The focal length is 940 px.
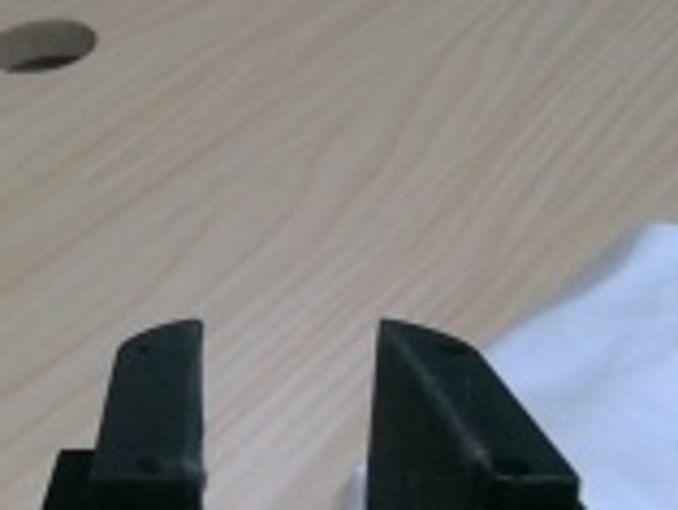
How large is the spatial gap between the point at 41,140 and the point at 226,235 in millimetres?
94

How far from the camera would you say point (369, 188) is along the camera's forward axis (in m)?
0.321

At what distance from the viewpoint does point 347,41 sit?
40.5cm

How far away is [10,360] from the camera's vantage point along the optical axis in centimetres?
25.3

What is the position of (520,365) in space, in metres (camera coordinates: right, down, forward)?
(0.041, 0.026, 0.225)

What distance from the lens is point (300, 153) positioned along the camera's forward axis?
13.25 inches

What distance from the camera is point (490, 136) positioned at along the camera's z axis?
0.347 metres

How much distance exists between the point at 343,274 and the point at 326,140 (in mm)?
75

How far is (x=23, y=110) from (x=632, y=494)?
26.0 cm

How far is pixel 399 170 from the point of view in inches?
12.93

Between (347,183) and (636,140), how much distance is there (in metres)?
0.104

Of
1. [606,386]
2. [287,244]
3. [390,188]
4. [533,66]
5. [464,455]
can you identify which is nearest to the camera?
[464,455]

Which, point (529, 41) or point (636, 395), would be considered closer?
point (636, 395)

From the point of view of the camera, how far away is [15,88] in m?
0.372

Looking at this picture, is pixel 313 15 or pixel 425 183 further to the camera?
pixel 313 15

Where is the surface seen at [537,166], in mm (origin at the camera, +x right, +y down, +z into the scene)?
(65, -29, 331)

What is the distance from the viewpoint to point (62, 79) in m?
0.378

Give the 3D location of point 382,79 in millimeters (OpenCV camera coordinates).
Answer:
(15, -68, 379)

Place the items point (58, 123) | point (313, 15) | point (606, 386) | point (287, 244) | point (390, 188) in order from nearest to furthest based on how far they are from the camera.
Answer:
point (606, 386) → point (287, 244) → point (390, 188) → point (58, 123) → point (313, 15)

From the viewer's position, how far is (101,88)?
0.373 m

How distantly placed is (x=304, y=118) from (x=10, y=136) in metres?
0.111

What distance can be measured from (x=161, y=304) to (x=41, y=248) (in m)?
0.051

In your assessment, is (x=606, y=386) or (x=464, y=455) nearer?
(x=464, y=455)
